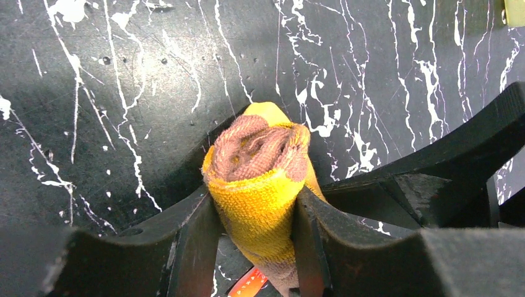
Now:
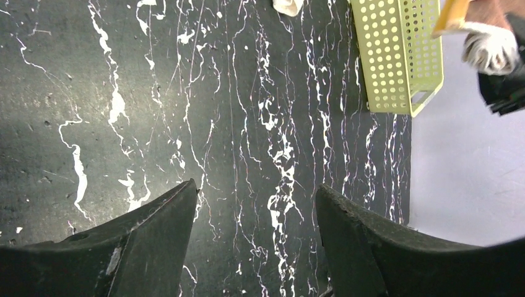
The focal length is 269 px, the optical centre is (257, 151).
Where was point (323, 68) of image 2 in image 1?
out of view
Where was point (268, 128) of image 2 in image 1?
[324, 134]
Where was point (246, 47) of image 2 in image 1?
out of view
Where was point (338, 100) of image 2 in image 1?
[451, 27]
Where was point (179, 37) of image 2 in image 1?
[53, 10]
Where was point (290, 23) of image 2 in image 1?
out of view
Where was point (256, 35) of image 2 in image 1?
out of view
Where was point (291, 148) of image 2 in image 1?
[374, 151]
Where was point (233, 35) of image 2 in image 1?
out of view
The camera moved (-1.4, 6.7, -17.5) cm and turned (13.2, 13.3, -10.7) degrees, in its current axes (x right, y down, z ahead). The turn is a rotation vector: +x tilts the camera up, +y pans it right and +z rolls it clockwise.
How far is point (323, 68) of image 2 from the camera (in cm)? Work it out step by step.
In image 1: out of view, so can't triangulate
Depth by eye: about 43.7 cm
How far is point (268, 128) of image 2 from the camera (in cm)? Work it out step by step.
In image 1: (324, 134)
Lens distortion: small
With the camera's turn undone = (324, 134) rotated by (-13.2, -13.3, 10.7) degrees = (257, 203)
Shift in y = 203 - 128 = 75 px
Pixels from centre = 203 - 151 = 52 px
Depth = (focal length * move down - pixels from centre * move ahead) / shift = (269 * 6.7 - 52 * (-17.5)) / 75 = (1802.3 - (-910)) / 75 = 2712.3 / 75 = 36.2 cm
